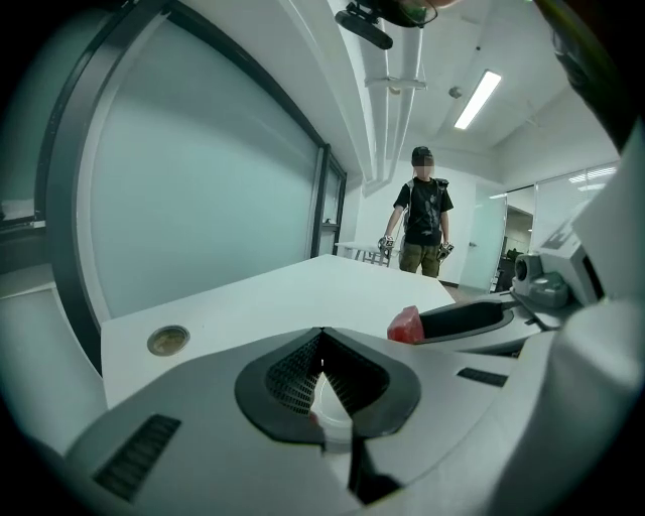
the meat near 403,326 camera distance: 0.113m
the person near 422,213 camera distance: 1.263m
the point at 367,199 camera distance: 3.144m
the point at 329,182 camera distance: 1.881m
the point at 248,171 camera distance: 0.733m
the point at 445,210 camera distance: 1.206m
